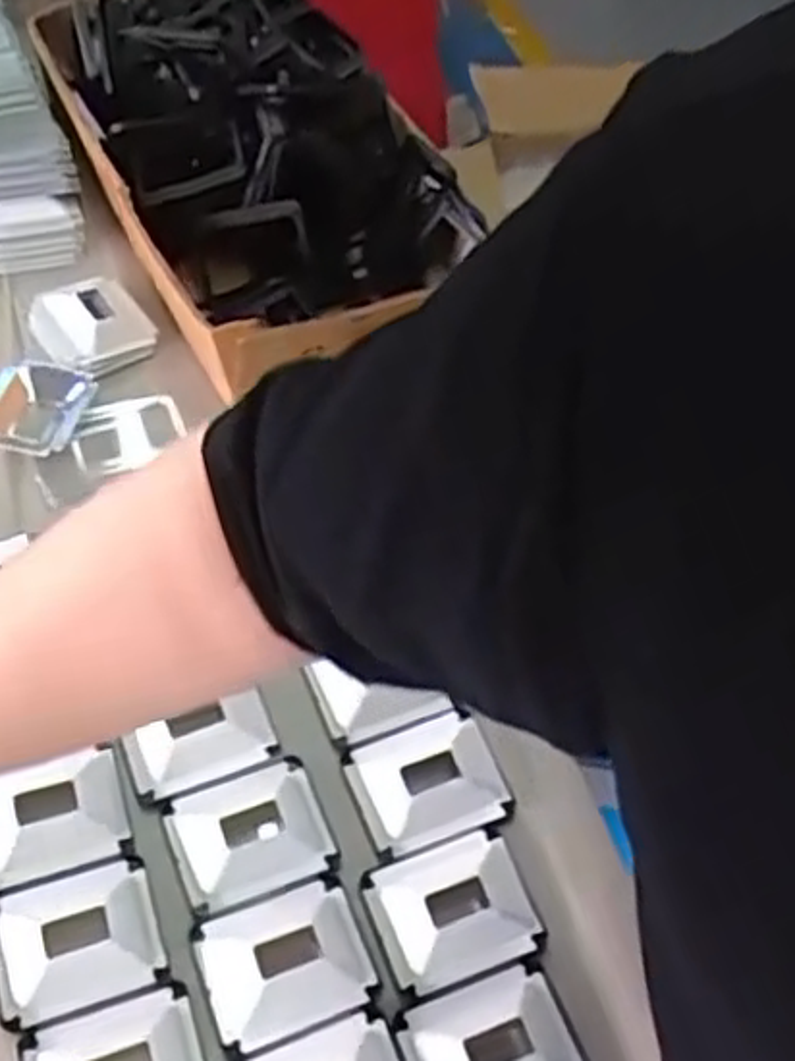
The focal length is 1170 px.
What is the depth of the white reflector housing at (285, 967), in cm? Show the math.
Endpoints: (208, 995), (360, 937)
Actual span ≈ 8.0 cm
Span in pixels = sqrt((360 - 208)^2 + (995 - 937)^2) = 163 px
Distance from the camera = focal length * actual span / span in pixels = 1170 * 8.0 / 163 = 57.4 cm
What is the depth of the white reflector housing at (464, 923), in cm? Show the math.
Endpoints: (381, 943), (524, 888)
Actual span ≈ 7.8 cm
Span in pixels = sqrt((524 - 381)^2 + (943 - 888)^2) = 153 px
Distance from the camera = focal length * actual span / span in pixels = 1170 * 7.8 / 153 = 59.6 cm
